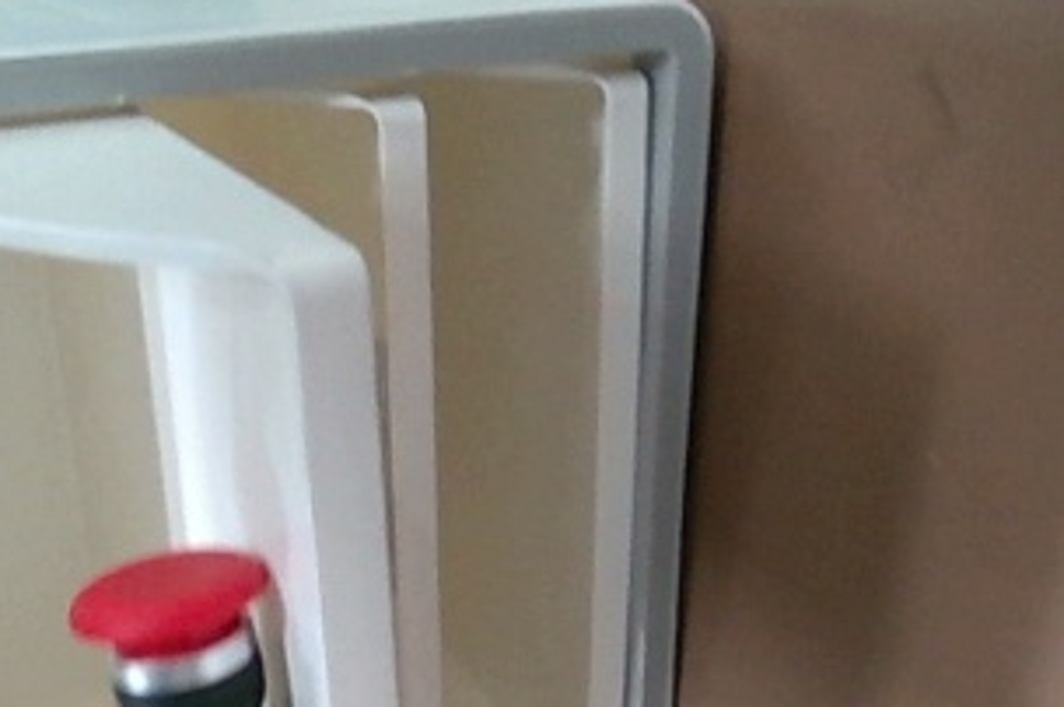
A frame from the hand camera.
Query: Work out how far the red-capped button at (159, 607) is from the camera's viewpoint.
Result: 25.2 cm
